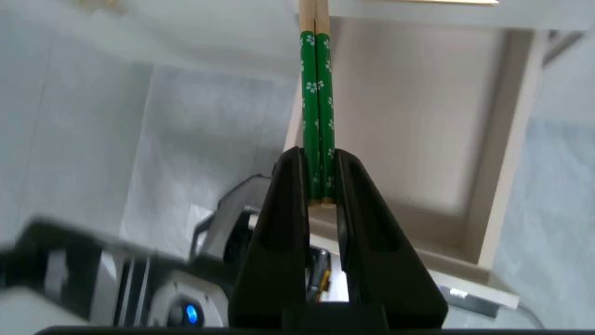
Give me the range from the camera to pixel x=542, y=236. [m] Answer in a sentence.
The estimated depth of pixel x=542, y=236 from the camera is 0.819 m.
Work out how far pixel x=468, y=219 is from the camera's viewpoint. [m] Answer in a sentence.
Pixel x=468, y=219 sits 0.569 m from the camera.
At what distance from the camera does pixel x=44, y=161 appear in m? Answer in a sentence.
The camera is separated from pixel x=44, y=161 by 1.000 m.
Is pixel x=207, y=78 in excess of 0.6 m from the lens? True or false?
true
